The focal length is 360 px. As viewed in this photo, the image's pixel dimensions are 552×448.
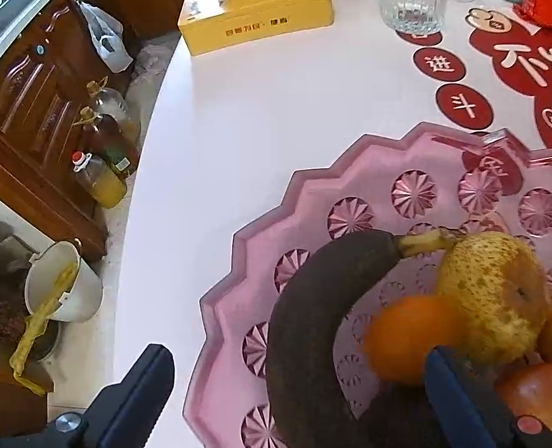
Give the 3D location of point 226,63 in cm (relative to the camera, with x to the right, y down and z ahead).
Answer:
(-5.9, -18.5, 38.3)

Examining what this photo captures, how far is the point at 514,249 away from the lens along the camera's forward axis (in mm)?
151

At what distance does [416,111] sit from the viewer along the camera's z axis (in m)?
0.294

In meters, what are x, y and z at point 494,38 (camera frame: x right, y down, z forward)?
(0.261, -0.234, 0.338)

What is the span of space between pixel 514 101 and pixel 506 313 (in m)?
0.251

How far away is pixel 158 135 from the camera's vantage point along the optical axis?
342 mm

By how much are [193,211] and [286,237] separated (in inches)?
4.67

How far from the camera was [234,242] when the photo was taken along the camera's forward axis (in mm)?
182

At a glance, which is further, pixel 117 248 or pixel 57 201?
pixel 117 248

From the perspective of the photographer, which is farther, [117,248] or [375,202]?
[117,248]

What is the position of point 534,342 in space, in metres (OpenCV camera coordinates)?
(0.130, 0.057, 0.139)

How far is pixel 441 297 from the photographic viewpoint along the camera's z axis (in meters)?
0.160

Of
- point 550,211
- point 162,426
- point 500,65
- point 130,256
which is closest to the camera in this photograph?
point 550,211

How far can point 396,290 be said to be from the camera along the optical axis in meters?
0.200

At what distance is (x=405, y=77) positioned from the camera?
319 mm

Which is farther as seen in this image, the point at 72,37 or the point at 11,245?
the point at 72,37

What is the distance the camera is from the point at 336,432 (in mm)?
125

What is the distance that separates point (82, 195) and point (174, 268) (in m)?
1.145

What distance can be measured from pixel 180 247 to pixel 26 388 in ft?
3.519

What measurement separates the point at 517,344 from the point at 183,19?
45.2cm

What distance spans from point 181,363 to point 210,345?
76mm

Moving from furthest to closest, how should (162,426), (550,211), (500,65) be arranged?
(500,65)
(162,426)
(550,211)

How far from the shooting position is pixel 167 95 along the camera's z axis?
374 millimetres
